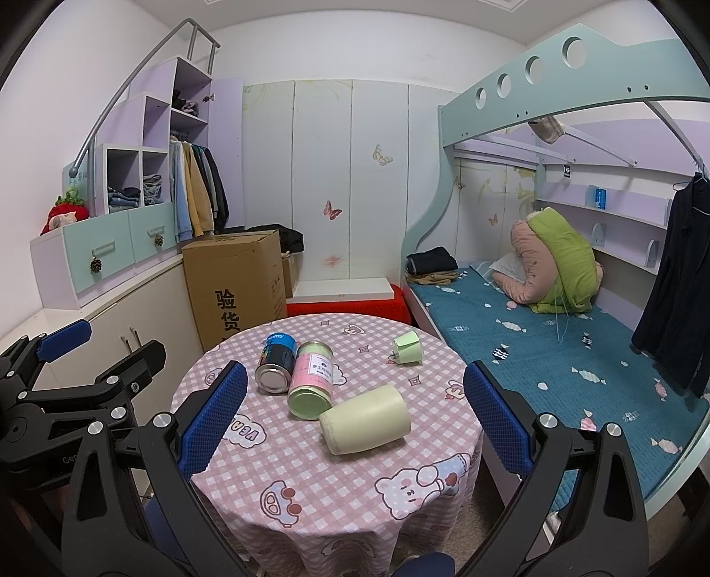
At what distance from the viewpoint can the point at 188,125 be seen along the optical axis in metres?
1.360

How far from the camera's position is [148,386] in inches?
32.51

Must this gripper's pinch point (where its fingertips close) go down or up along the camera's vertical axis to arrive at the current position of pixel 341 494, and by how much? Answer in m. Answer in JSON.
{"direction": "down", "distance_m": 0.214}

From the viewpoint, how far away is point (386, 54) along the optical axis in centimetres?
144.2

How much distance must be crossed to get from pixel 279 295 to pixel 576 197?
2.050m

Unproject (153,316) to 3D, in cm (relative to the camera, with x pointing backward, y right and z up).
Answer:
(-92.5, -85.8, -12.9)

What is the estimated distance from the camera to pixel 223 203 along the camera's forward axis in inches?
62.69

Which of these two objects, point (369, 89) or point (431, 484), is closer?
point (431, 484)

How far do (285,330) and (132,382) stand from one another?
569mm

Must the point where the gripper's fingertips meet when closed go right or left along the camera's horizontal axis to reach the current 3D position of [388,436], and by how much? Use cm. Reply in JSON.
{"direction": "right", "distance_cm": 4.1}

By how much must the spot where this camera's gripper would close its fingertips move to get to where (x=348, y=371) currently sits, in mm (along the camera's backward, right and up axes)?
(-373, -14, -127)

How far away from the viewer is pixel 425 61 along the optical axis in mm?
1464

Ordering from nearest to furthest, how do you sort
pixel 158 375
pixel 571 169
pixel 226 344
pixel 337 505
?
pixel 337 505
pixel 226 344
pixel 158 375
pixel 571 169

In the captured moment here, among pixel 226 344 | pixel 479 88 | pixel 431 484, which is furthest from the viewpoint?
pixel 479 88

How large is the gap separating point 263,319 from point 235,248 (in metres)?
0.371

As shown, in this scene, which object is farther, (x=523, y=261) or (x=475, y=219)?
(x=475, y=219)

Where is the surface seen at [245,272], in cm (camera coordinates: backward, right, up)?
(-118.2, -50.3, 6.2)

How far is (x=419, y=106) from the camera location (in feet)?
5.224

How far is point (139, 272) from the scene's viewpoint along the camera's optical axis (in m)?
0.951

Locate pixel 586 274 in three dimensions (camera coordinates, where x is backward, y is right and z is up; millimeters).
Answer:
(-1115, 1294, 61)

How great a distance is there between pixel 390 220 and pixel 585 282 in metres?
1.357

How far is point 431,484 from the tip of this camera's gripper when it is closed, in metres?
0.265

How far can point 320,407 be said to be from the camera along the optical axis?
14.60 inches

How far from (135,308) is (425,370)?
40.89 inches

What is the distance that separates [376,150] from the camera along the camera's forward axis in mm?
1700

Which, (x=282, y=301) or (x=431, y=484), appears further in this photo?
(x=282, y=301)

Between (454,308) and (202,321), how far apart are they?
1342 mm
